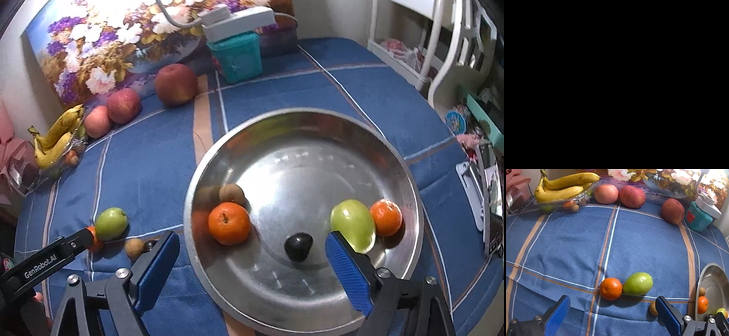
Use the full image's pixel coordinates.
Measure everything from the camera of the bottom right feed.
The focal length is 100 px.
direct distance the reddish fruit at (673, 211)–the green mango at (638, 286) = 9.1 inches
the orange at (611, 289) width, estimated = 1.4 inches
estimated depth of the orange at (611, 289) = 5.8 inches
